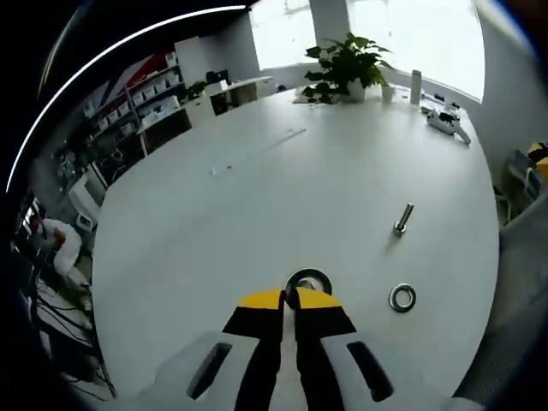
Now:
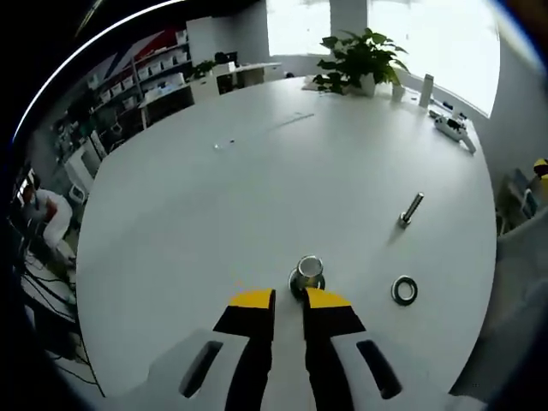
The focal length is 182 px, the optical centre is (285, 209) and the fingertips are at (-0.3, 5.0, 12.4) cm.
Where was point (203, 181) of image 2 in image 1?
[205, 208]
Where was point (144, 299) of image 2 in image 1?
[159, 320]
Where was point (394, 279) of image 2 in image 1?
[391, 288]
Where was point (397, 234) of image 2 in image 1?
[393, 243]
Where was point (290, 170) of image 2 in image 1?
[286, 190]
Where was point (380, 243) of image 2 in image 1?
[376, 253]
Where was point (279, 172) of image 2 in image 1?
[276, 193]
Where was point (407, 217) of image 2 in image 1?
[401, 225]
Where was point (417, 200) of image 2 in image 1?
[408, 210]
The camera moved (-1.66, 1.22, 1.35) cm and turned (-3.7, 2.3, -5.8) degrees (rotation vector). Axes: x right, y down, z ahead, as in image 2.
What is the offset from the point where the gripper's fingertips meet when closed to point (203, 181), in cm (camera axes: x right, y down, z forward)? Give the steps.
In image 1: (205, 208)
Lens distortion: small
Without the rotation = (205, 208) rotated by (3.7, -2.3, 5.8) degrees = (197, 187)
Parallax in x = 197 - 203 = -6 px, too small to triangulate
Estimated depth ~ 29.6 cm
Right of the camera ~ -14.6 cm
Down from the camera ~ -5.0 cm
From the fingertips = (right, down, depth) - fingertips = (-14.6, -5.0, 29.6) - (-0.3, 5.0, 12.4) = (-14.3, -10.0, 17.2) cm
Would the fingertips close on that exact spot? no
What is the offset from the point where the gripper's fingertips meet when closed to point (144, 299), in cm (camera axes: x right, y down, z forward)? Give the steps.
In image 1: (159, 320)
Lens distortion: too large to triangulate
Estimated depth ~ 15.8 cm
Right of the camera ~ -18.1 cm
Down from the camera ~ 11.5 cm
From the fingertips = (right, down, depth) - fingertips = (-18.1, 11.5, 15.8) - (-0.3, 5.0, 12.4) = (-17.8, 6.5, 3.4) cm
Would the fingertips close on that exact spot? no
